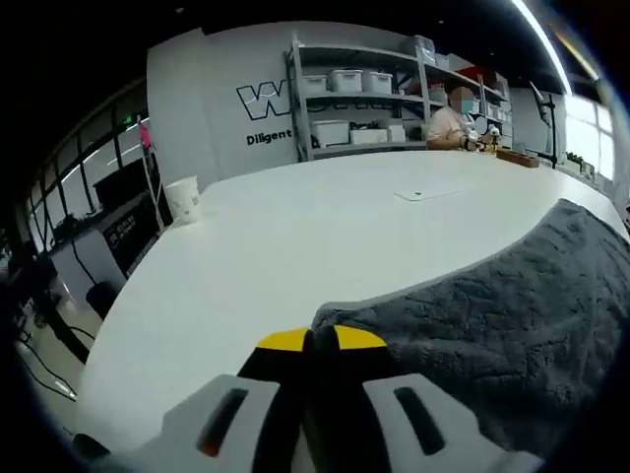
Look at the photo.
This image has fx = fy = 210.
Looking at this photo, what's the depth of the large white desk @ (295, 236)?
255 mm.
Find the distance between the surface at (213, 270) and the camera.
209 mm.
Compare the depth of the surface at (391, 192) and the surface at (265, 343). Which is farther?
The surface at (391, 192).
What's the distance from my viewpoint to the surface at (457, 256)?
175 mm.
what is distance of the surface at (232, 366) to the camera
107 mm.
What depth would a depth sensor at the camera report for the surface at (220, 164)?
2134 mm.
